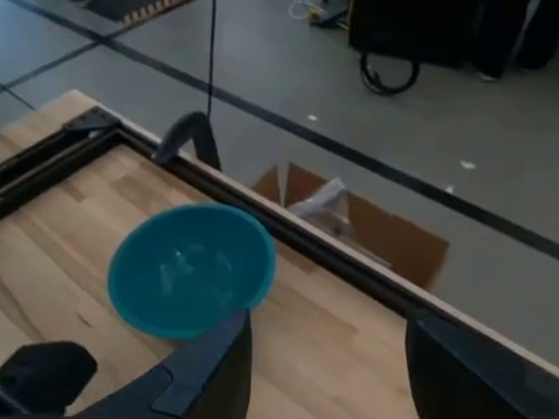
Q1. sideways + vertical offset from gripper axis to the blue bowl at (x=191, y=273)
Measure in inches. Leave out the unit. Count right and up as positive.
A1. [-4.3, -5.1]

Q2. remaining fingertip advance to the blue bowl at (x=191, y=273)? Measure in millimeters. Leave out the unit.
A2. 326

